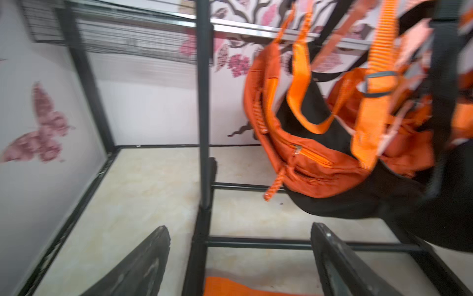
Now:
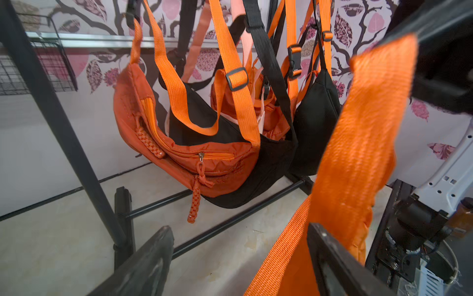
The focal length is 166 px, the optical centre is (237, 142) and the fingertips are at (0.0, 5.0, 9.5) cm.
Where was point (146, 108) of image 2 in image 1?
[269, 87]
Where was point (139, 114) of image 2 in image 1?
[261, 90]
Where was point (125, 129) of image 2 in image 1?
[247, 98]
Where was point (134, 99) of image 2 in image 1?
[263, 75]
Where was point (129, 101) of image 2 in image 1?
[259, 76]
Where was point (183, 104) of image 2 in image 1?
[300, 93]
